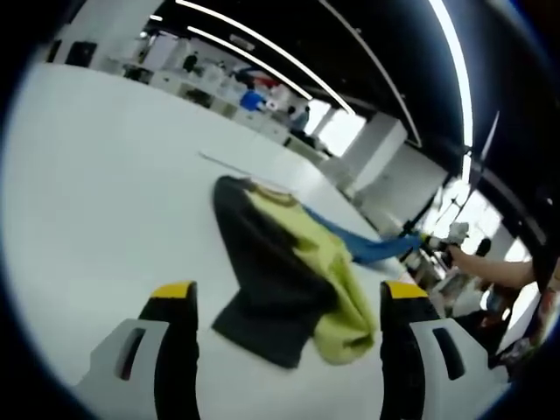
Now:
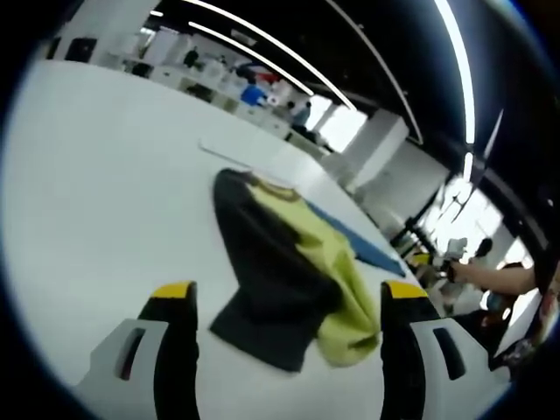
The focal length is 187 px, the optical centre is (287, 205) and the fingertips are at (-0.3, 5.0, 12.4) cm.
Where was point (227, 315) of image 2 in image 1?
[228, 314]
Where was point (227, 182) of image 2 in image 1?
[225, 188]
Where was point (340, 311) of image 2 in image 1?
[336, 312]
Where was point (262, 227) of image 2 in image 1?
[261, 231]
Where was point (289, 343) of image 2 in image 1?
[287, 341]
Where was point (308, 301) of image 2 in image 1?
[305, 301]
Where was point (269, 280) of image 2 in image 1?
[267, 282]
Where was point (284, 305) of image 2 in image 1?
[282, 305]
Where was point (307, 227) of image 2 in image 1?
[304, 231]
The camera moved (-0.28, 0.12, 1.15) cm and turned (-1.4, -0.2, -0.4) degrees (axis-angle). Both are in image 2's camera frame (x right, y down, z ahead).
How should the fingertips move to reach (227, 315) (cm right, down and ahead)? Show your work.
Match in image 1: (228, 314)
Lens distortion: too large to triangulate
Depth by eye ≈ 13.3 cm
Right of the camera ≈ -5.1 cm
Down from the camera ≈ 9.4 cm
From the fingertips = (right, down, depth) − fingertips = (-5.1, 9.4, 13.3) − (-0.3, 5.0, 12.4) = (-4.8, 4.4, 0.9) cm
Between the fingers? no
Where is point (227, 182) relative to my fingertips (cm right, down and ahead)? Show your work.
Match in image 1: (225, 188)
Lens distortion: small
Without the rotation = (225, 188) rotated by (1.4, 0.2, 0.4) degrees = (226, 183)
Shift in x = 226 − 227 = -1 px, too small to triangulate
Depth by eye ≈ 26.7 cm
Right of the camera ≈ -9.0 cm
Down from the camera ≈ -3.4 cm
From the fingertips = (right, down, depth) − fingertips = (-9.0, -3.4, 26.7) − (-0.3, 5.0, 12.4) = (-8.7, -8.4, 14.3) cm
Between the fingers? no
